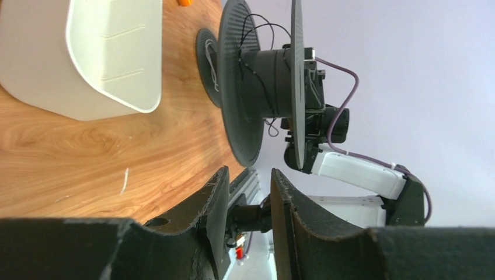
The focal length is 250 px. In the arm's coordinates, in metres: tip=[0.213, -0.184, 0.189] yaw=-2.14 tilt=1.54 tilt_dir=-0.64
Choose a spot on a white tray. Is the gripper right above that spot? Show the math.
White tray: pixel (81, 45)
Where the gripper would land: (28, 204)
Gap right in the image ≈ -0.032 m, ignoring height (the point only appears right of the landing spot because of the viewpoint)
Gap up in the image ≈ 0.162 m
Image right, in the arm's axes = (cos(yaw), sin(yaw)) = (cos(-2.14), sin(-2.14)) = (-0.539, -0.842)
Image up, in the arm's axes = (-sin(yaw), cos(yaw)) = (0.842, -0.539)
Move = gap right × image right + gap up × image up = -0.032 × (-0.539, -0.842) + 0.162 × (0.842, -0.539) = (0.154, -0.060) m
Goal = tip + move = (0.213, -0.184) + (0.154, -0.060) = (0.367, -0.244) m
Length of the move = √(0.154² + (-0.060)²) = 0.165 m
Lined up (within 0.02 m)? 0.165 ≥ 0.02, so no
